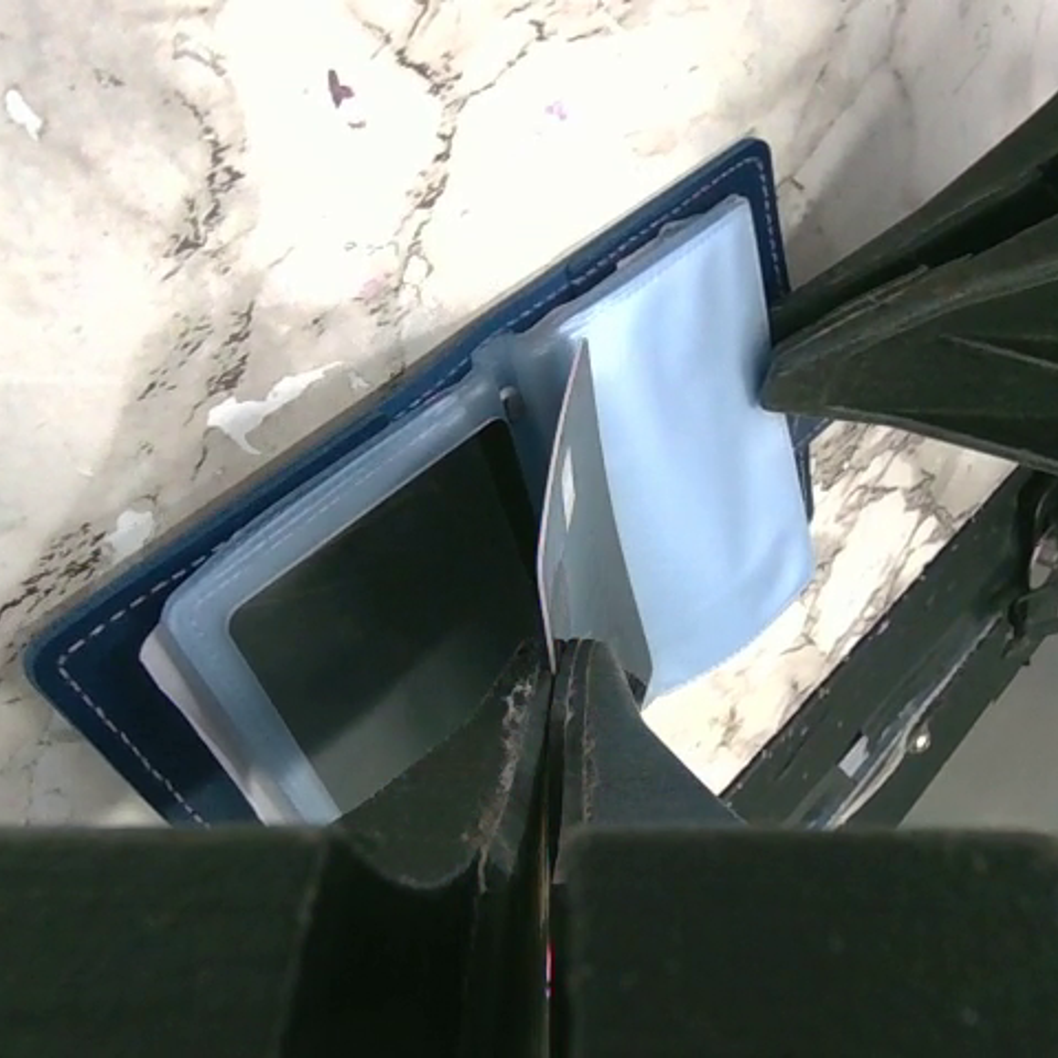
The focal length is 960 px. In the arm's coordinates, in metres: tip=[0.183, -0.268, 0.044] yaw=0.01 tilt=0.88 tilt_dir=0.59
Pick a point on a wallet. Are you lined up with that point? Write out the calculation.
Wallet: pixel (510, 527)
Going straight down, the gripper lands at: (460, 603)
Offset right in the image ~ 0.012 m
Offset up in the image ~ 0.011 m
Image right, in the arm's axes = (cos(yaw), sin(yaw)) = (cos(0.01), sin(0.01)) = (1.000, 0.010)
Image up, in the arm's axes = (-sin(yaw), cos(yaw)) = (-0.010, 1.000)
Move = offset right * image right + offset up * image up = 0.012 * (1.000, 0.010) + 0.011 * (-0.010, 1.000) = (0.012, 0.011) m
Target = tip + move = (0.183, -0.268) + (0.012, 0.011) = (0.195, -0.257) m
Length of the move = sqrt(0.012**2 + 0.011**2) = 0.016 m
Lined up (within 0.02 m)? 0.016 < 0.02, so yes
